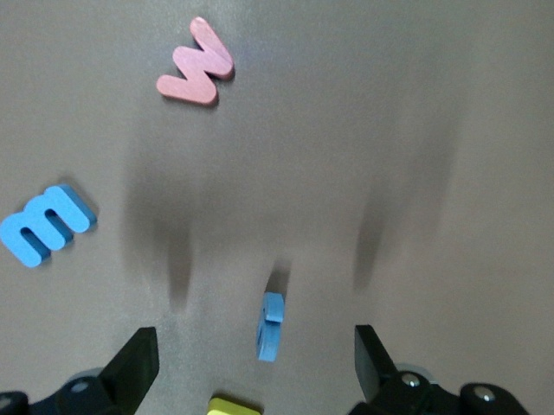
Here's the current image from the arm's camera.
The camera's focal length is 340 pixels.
what sideways move puts the gripper in line with the small blue letter @ (x=271, y=325) (cm)? -> Seen from the wrist camera, the small blue letter @ (x=271, y=325) is offset from the fingertips by 0.7 cm right.
Let me know the depth of the small blue letter @ (x=271, y=325). Report lengths in cm. -> In camera coordinates, the small blue letter @ (x=271, y=325) has a depth of 15.5 cm.
up or down, end-effector frame, gripper line to the small blue letter @ (x=271, y=325), how far
Report lengths in cm. -> In the eye-in-hand camera, the up/down gap between the gripper's aim and the small blue letter @ (x=271, y=325) is 0.6 cm up.
